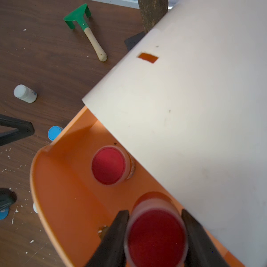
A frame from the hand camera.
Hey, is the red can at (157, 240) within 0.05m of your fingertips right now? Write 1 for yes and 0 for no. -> 1
